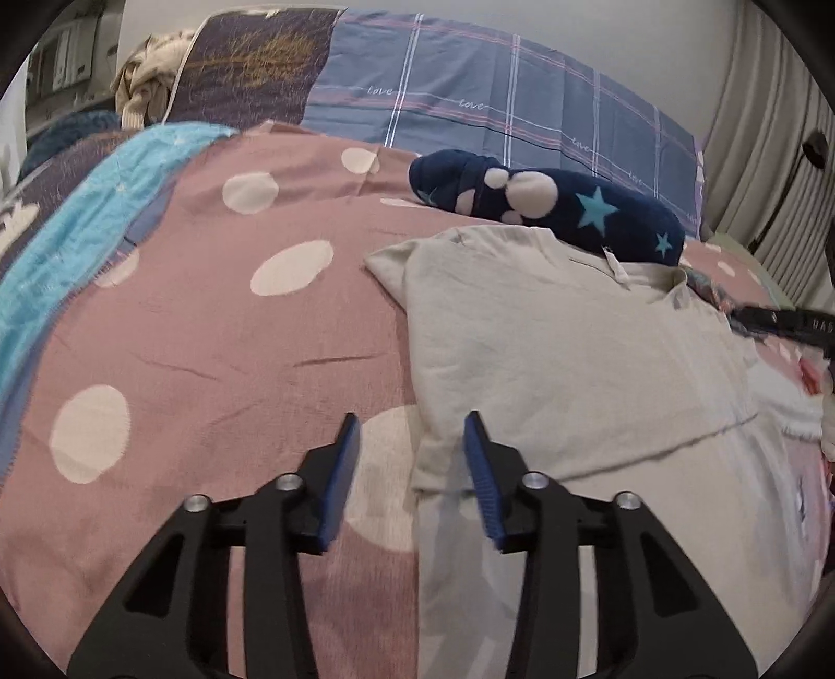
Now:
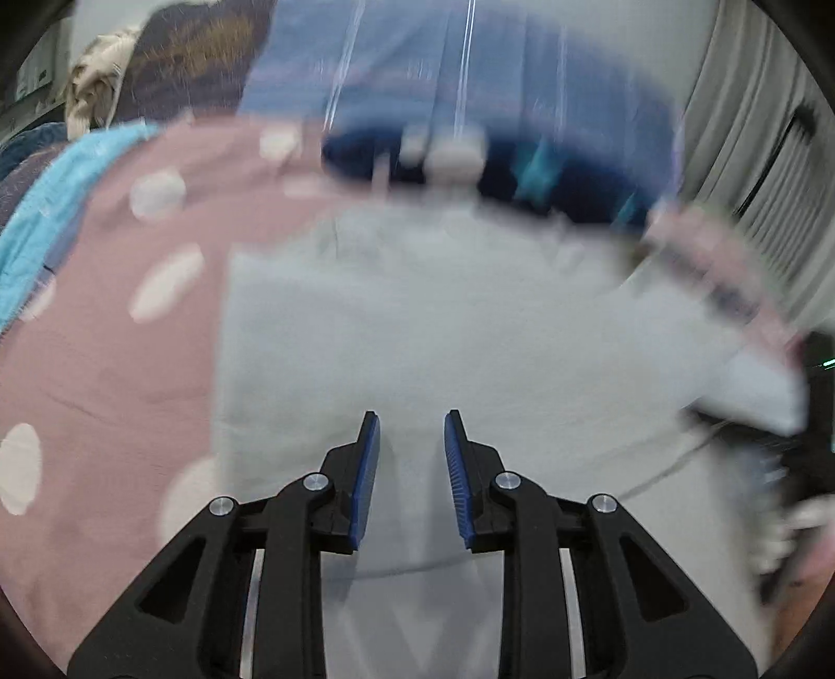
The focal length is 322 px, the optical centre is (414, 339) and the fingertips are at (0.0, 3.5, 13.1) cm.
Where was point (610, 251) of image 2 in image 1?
[654, 271]
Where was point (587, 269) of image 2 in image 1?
[638, 283]
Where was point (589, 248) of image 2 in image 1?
[638, 268]
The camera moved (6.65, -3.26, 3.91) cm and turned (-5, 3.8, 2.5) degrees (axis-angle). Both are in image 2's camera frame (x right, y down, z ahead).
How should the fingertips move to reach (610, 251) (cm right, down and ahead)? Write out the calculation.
Same point in image 1: (654, 271)
Lens distortion: too large to triangulate
Estimated depth: about 25.9 cm
Right of the camera: about 18.8 cm
Down from the camera: about -8.5 cm
From the fingertips = (right, down, depth) - fingertips = (18.8, -8.5, 25.9) - (0.0, 3.5, 13.1) = (18.8, -12.0, 12.8) cm
Between the fingers? no
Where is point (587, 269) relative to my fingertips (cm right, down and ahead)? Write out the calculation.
Same point in image 1: (638, 283)
Lens distortion: too large to triangulate
Estimated depth: about 25.1 cm
Right of the camera: about 15.3 cm
Down from the camera: about -6.2 cm
From the fingertips = (right, down, depth) - fingertips = (15.3, -6.2, 25.1) - (0.0, 3.5, 13.1) = (15.3, -9.7, 12.0) cm
Between the fingers? no
